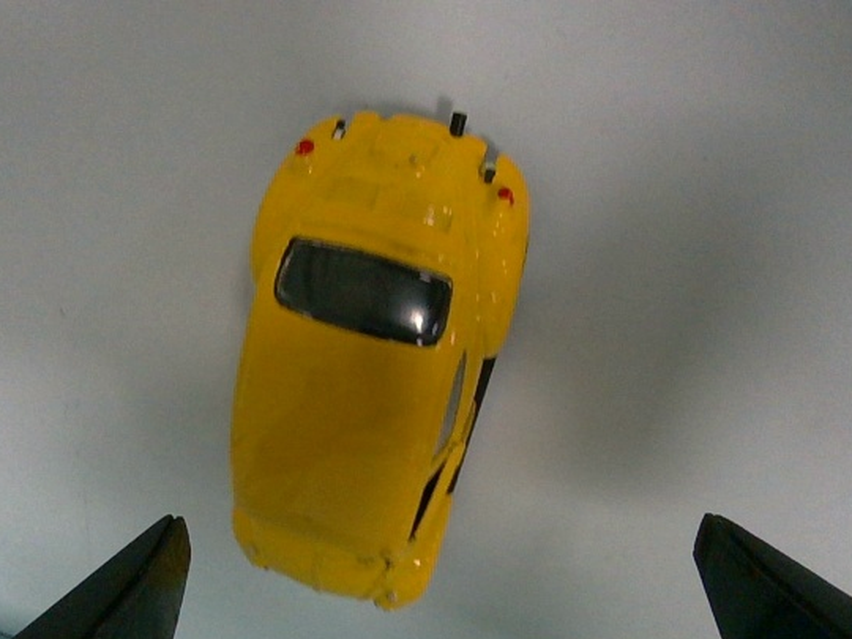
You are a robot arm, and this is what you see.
The beetle toy — how long is it, in meters? Tell me briefly.
Along its longest axis, the beetle toy measures 0.086m.

